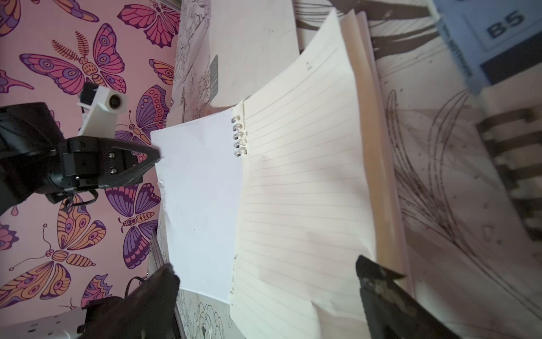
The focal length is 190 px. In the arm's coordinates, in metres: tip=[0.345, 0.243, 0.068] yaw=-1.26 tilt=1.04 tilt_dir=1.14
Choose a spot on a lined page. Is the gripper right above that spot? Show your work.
Lined page: at (305, 230)
Where the gripper would land: (330, 256)
Error right in the picture ≈ -0.017 m
Error up in the picture ≈ 0.015 m
Picture right, in the arm's axes = (cos(yaw), sin(yaw)) = (cos(-1.26), sin(-1.26)) = (0.306, -0.952)
Picture up, in the arm's axes = (-sin(yaw), cos(yaw)) = (0.952, 0.306)
Move = error right · picture right + error up · picture up = -0.017 · (0.306, -0.952) + 0.015 · (0.952, 0.306) = (0.009, 0.021) m
Goal = tip + move = (0.345, 0.243) + (0.009, 0.021) = (0.354, 0.264) m
Length of the move = √(0.009² + 0.021²) = 0.023 m
Lined up (within 0.02 m)? 0.023 ≥ 0.02, so no
